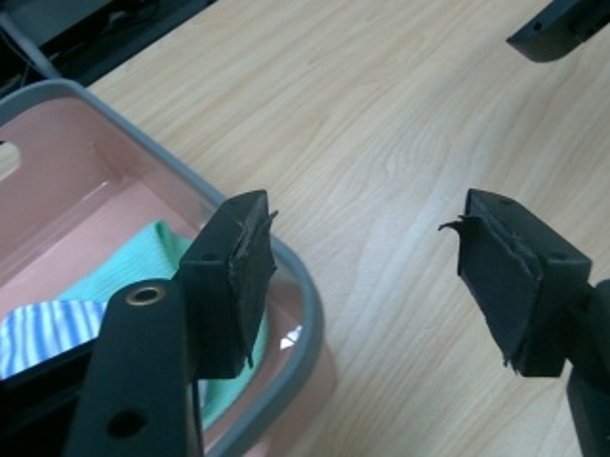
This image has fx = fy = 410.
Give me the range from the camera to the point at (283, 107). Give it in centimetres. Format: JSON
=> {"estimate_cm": 35}
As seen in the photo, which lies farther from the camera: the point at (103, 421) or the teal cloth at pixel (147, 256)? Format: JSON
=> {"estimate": "teal cloth at pixel (147, 256)"}
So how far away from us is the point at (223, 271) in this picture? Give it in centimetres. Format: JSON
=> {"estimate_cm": 8}
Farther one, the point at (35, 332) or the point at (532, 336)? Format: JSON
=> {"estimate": "point at (35, 332)"}
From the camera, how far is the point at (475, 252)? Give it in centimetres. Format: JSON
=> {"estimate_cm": 10}
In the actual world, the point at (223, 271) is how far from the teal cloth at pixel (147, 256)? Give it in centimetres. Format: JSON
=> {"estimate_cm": 18}
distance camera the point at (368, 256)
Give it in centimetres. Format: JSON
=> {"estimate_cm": 25}
